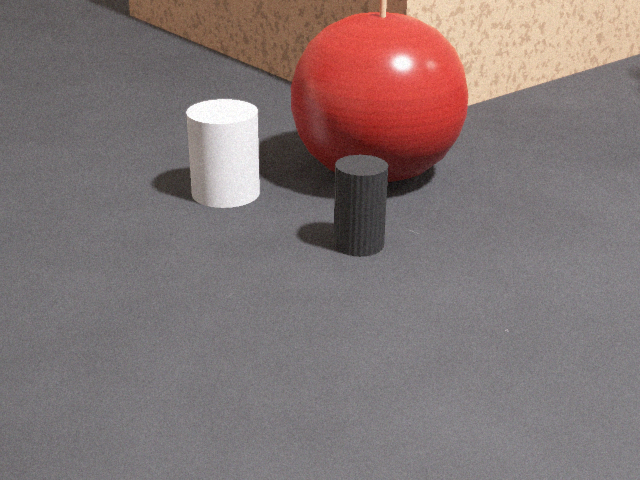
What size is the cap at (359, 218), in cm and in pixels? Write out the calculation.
Real size ~ 3.4 cm
Edge pixels: (358, 256), (362, 155)
Size in the image = sqrt((362 - 358)**2 + (256 - 155)**2) = 101 px
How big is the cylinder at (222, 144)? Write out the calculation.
Real size ~ 4.1 cm
Edge pixels: (222, 100), (224, 207)
Size in the image = sqrt((224 - 222)**2 + (207 - 100)**2) = 107 px
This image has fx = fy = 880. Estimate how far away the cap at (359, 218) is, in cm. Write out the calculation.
Depth = focal length * real size / size in the image = 880 * 3.4 / 101 = 29.6 cm
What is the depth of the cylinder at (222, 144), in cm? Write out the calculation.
Depth = focal length * real size / size in the image = 880 * 4.1 / 107 = 33.7 cm
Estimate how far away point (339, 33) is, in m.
0.32
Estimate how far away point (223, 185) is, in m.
0.33
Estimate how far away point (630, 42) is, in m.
0.51
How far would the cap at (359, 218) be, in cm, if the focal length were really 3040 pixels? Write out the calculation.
Depth = focal length * real size / size in the image = 3040 * 3.4 / 101 = 102.3 cm
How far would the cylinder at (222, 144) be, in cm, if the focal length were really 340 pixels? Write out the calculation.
Depth = focal length * real size / size in the image = 340 * 4.1 / 107 = 13.0 cm
